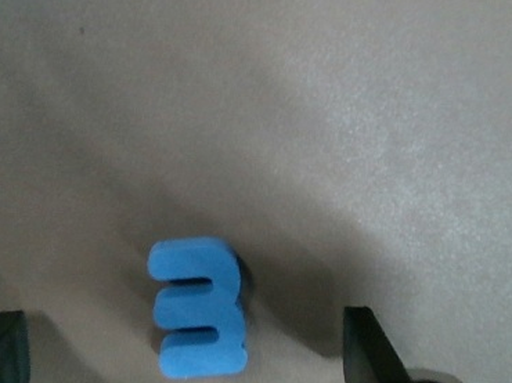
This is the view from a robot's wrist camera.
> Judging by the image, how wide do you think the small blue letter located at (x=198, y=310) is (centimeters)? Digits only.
2.4
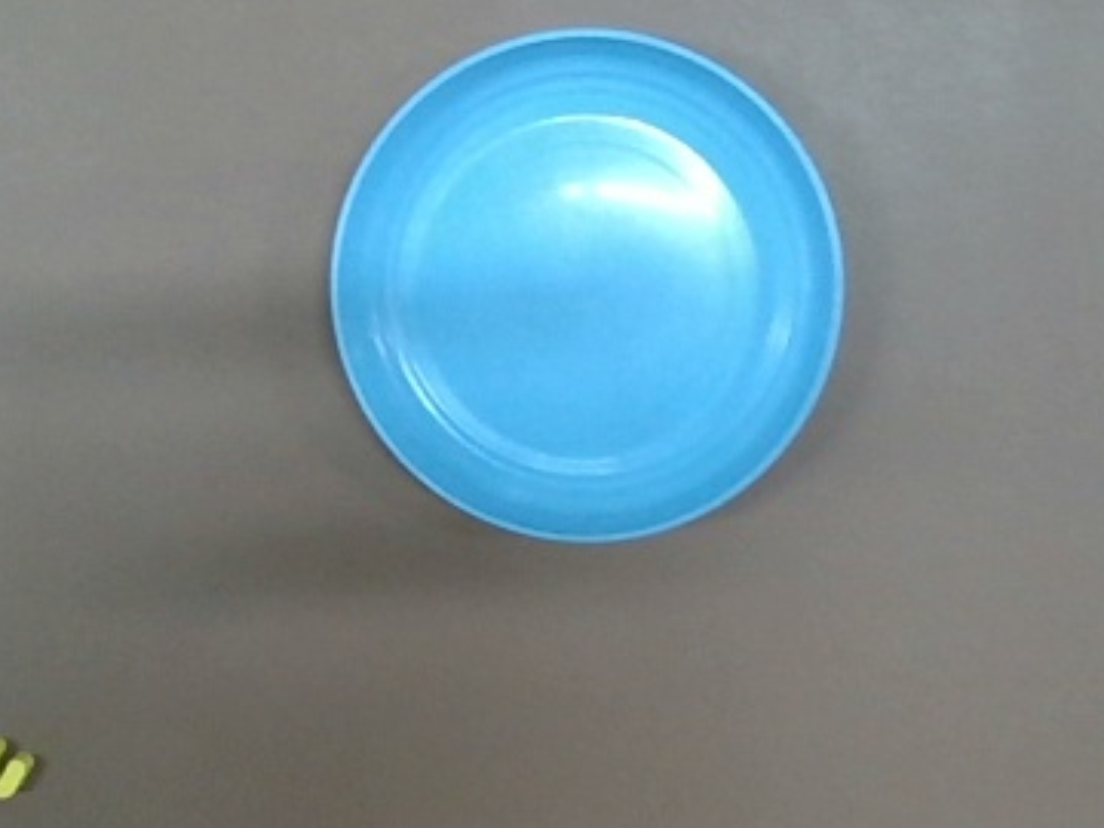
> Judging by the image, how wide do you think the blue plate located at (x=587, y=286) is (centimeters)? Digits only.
19.7
